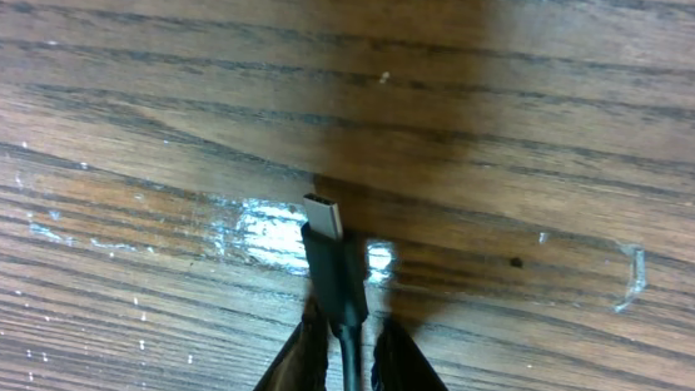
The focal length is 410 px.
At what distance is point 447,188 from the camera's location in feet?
0.249

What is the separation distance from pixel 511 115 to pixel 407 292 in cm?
4.3

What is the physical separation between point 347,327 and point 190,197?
0.044 meters

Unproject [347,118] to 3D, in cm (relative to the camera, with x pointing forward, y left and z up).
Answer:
(7.2, 0.0, 1.4)

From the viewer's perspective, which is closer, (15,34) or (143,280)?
(15,34)

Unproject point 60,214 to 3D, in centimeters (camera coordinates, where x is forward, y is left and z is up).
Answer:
(8.9, 6.2, -0.4)

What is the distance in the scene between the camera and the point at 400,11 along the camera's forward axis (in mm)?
63

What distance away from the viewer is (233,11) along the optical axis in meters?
0.066

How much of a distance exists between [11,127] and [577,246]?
4.46 inches

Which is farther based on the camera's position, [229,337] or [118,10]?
[229,337]

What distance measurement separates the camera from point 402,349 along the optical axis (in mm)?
78

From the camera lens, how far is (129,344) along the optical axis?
10.7cm

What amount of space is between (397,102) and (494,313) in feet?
0.172

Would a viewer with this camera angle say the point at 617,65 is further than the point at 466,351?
No

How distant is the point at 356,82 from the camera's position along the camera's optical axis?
69 mm

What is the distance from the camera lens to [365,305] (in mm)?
88

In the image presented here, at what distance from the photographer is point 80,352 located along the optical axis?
0.363 feet

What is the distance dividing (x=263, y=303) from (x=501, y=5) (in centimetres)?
7.7

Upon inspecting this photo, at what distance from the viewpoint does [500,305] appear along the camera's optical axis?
0.088 metres

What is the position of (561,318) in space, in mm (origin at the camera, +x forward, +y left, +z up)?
(87, -47, -27)

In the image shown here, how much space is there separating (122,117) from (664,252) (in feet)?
0.353
